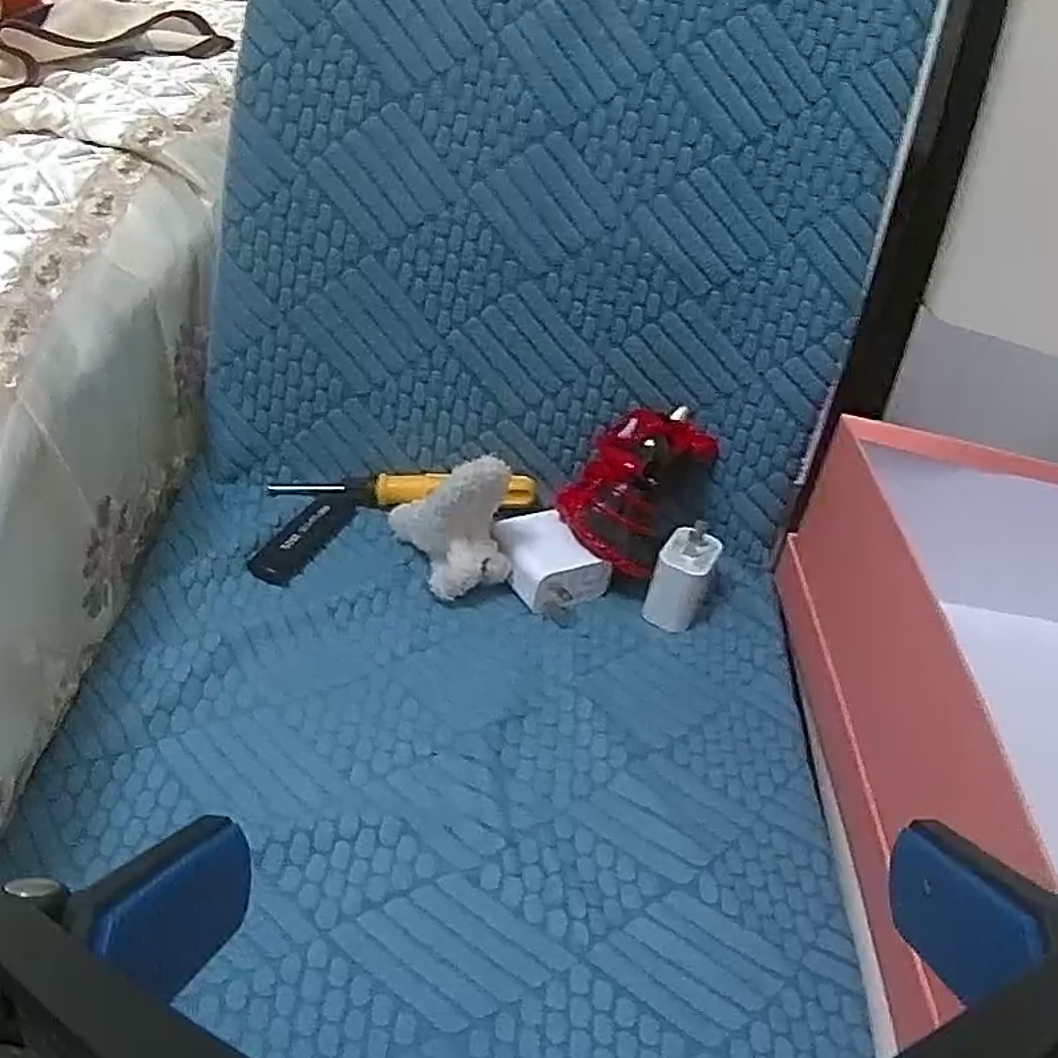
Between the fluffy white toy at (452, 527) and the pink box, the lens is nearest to the fluffy white toy.
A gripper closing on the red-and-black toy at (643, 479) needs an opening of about 3.8 inches.
